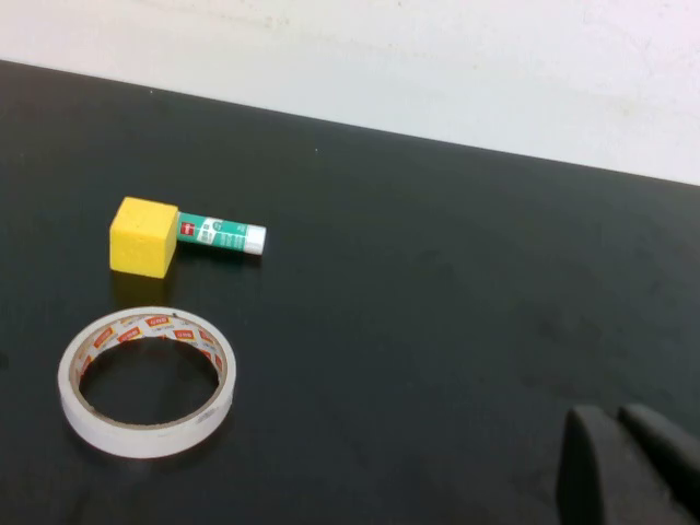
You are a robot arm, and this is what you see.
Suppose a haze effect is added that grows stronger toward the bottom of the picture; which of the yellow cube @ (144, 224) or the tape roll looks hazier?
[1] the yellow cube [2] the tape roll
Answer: [2] the tape roll
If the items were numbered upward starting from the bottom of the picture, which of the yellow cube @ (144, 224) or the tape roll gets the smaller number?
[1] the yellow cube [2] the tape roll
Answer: [2] the tape roll
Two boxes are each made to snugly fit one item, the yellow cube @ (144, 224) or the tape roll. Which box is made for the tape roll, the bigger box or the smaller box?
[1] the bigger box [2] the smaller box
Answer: [1] the bigger box
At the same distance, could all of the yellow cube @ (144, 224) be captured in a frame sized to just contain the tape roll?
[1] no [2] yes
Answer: [2] yes
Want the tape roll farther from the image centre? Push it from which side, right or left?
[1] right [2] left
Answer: [1] right
